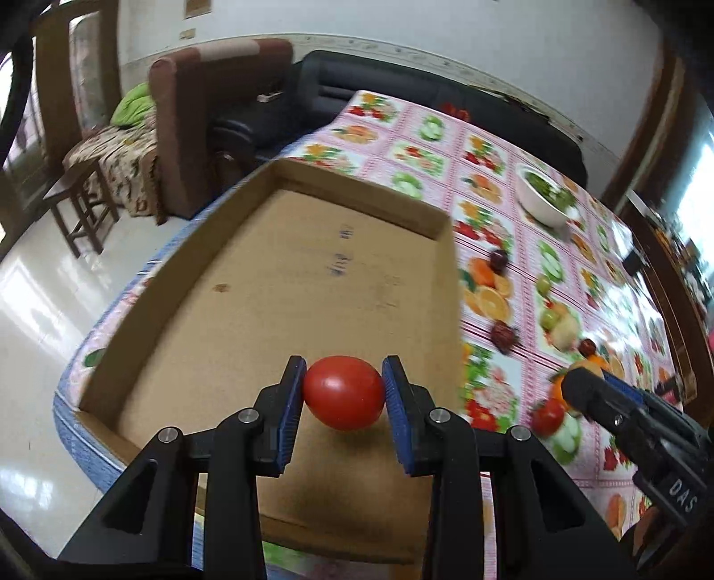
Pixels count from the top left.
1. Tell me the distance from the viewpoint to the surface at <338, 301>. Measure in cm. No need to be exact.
Around 21 centimeters.
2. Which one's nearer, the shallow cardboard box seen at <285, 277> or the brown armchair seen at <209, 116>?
Pretty sure it's the shallow cardboard box.
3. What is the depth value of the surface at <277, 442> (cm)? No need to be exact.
About 7 centimeters.
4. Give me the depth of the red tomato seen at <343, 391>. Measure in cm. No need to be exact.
Approximately 10 centimeters.
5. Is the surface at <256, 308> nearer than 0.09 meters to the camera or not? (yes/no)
no
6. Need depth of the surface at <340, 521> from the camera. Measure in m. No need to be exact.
The camera is 0.12 meters from the surface at <340, 521>.
